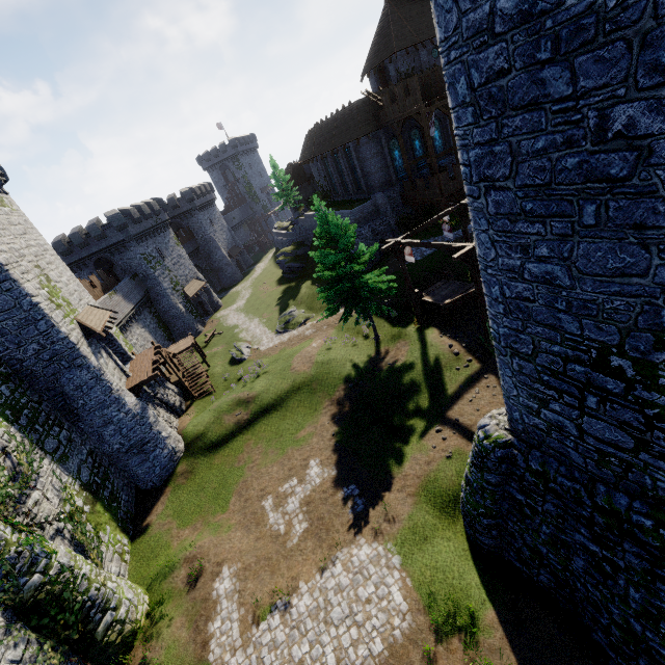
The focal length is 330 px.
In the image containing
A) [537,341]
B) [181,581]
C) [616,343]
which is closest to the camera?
[616,343]

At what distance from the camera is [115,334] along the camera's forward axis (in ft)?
86.2

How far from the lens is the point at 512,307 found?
661 centimetres

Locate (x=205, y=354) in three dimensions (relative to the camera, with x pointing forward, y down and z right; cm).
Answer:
(3672, 247, -1406)

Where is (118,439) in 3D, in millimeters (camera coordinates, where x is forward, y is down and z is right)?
(20078, 6431, -12894)

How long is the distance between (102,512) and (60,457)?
360cm

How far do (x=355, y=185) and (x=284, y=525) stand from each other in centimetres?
3624

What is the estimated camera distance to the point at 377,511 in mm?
14359

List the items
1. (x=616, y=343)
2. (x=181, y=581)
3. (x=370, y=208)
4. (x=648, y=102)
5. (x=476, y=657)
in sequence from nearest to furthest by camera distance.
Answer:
(x=648, y=102) → (x=616, y=343) → (x=476, y=657) → (x=181, y=581) → (x=370, y=208)

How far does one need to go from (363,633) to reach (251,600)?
480cm

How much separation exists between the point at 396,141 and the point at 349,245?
22.3 m

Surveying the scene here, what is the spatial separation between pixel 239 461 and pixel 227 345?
19.1 metres

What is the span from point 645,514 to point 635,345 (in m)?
3.85

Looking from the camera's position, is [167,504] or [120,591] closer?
[120,591]

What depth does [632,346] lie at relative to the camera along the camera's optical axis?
5027mm

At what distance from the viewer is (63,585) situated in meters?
11.8

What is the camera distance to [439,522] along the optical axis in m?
13.2

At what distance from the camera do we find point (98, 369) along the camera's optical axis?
19578mm

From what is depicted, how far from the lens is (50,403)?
1880 cm

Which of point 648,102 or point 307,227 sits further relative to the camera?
point 307,227

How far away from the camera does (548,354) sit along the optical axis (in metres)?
6.50

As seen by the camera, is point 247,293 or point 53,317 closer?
point 53,317

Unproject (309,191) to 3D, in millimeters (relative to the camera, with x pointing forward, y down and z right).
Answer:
(57344, -24281, -4032)
